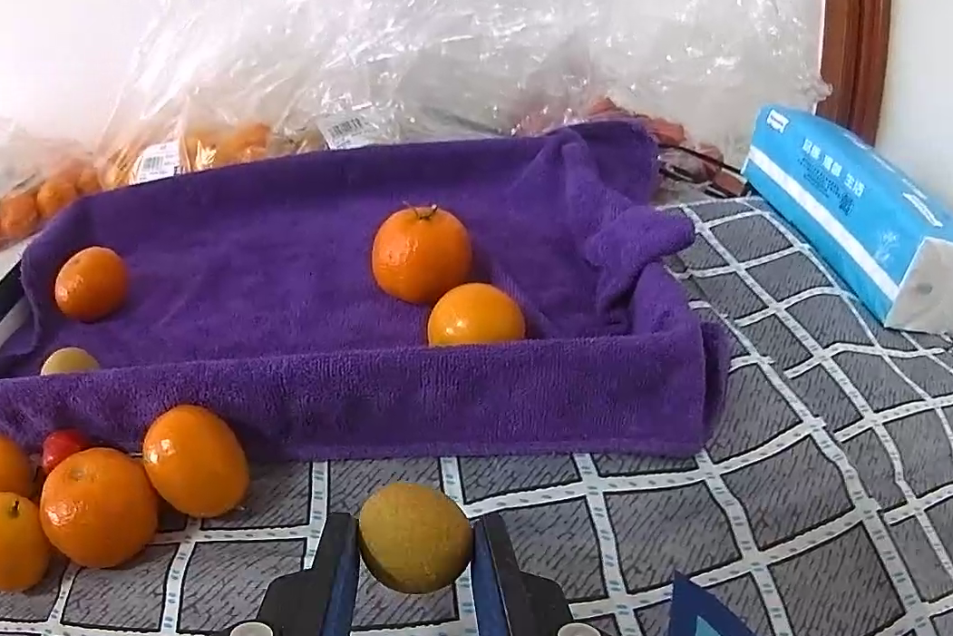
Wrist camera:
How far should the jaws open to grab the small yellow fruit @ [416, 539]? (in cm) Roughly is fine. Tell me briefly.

Something like 2cm.

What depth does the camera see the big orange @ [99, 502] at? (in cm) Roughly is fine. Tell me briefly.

About 14cm from the camera.

